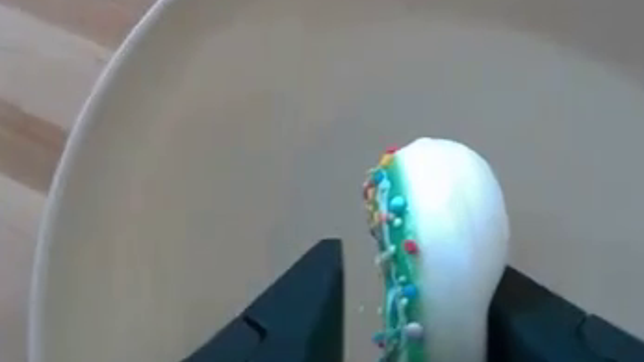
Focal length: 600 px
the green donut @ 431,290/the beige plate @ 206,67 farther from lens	beige plate
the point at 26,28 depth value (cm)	17.8
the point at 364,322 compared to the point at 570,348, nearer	point at 570,348
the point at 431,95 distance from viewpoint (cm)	15.7
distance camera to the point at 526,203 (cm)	14.7
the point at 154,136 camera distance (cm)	14.4
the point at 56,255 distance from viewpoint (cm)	12.9
